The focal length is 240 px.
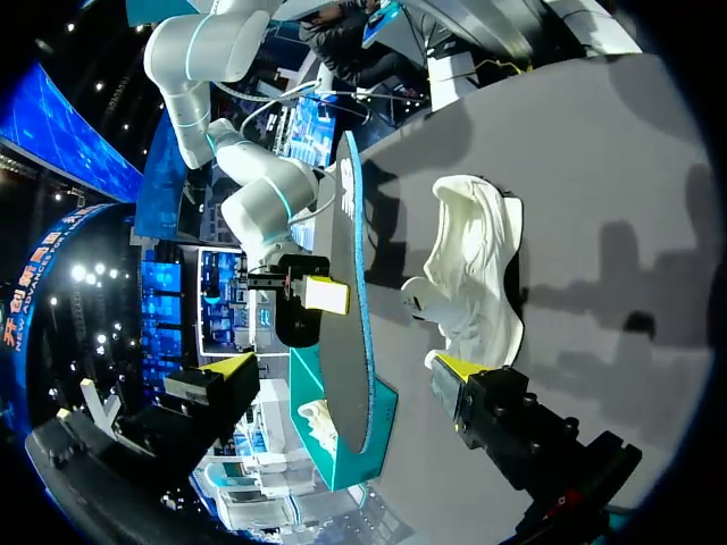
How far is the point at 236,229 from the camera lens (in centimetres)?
36.2

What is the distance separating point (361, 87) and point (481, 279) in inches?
65.92

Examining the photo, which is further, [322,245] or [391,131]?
[391,131]

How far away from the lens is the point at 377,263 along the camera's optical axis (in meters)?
0.57

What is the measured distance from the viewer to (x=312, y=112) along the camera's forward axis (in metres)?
2.19

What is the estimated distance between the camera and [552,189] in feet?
0.72

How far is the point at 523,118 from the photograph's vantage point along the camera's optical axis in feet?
0.78

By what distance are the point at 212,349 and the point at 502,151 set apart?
6722 mm

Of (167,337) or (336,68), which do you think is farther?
(167,337)

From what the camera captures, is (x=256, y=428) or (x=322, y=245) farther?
(x=256, y=428)

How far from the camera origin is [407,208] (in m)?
0.48

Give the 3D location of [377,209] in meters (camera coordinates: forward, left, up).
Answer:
(0.583, -0.056, 0.155)

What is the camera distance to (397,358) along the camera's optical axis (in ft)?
1.58

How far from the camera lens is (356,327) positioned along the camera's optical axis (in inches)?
6.15

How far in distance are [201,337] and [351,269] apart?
648.3cm

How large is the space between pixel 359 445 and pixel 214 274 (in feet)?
20.34

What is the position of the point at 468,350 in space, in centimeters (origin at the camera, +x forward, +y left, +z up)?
(25.4, -13.5, -9.4)

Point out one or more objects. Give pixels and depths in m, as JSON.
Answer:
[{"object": "shoe", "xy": [477, 273], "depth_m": 0.226}, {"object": "insole", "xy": [361, 341], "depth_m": 0.147}]
